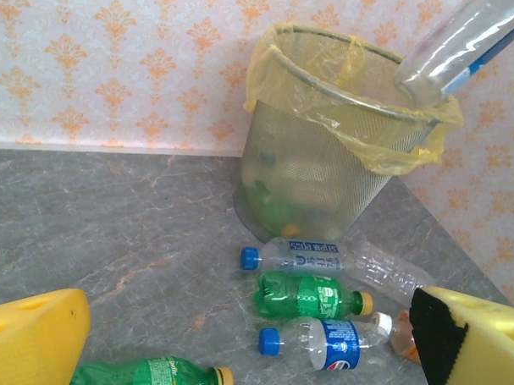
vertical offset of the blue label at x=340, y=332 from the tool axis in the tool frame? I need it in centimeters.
25.8 centimeters down.
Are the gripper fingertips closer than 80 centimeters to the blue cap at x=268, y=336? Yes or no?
Yes.
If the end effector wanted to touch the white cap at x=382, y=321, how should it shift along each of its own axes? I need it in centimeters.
18.1 centimeters right, then 28.4 centimeters down, then 24.8 centimeters forward.
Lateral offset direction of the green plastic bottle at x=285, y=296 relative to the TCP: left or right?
Right.
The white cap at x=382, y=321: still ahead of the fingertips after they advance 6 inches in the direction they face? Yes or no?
Yes.
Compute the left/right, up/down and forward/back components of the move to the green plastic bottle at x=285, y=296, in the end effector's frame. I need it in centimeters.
5.1 centimeters right, then 24.0 centimeters down, then 24.6 centimeters forward.
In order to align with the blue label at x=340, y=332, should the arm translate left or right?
Right.
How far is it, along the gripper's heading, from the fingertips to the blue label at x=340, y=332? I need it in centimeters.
Approximately 20.9 centimeters.
